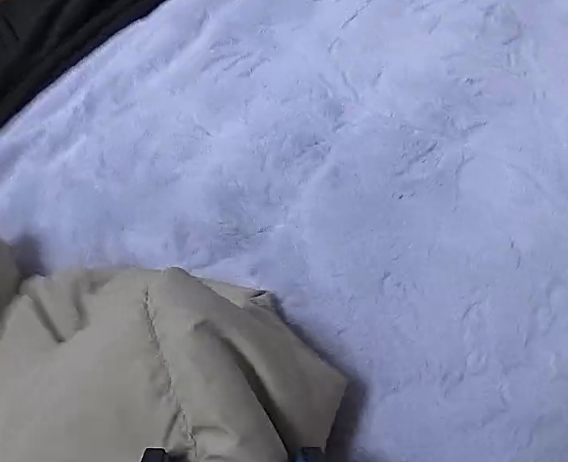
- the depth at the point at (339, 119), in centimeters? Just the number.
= 19.8
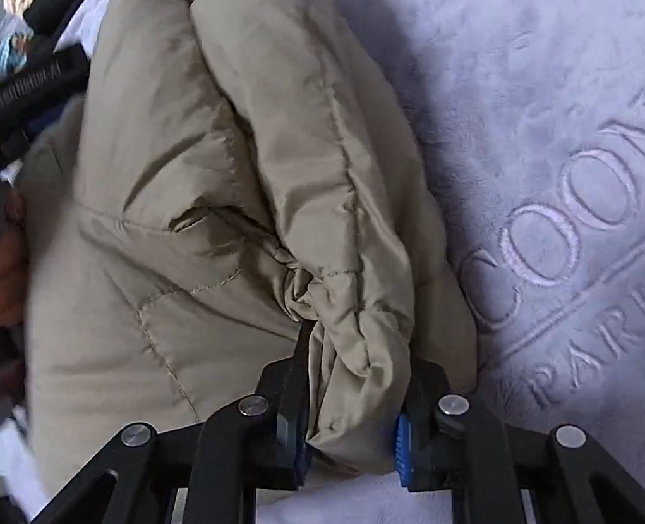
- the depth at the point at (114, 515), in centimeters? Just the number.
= 5.1
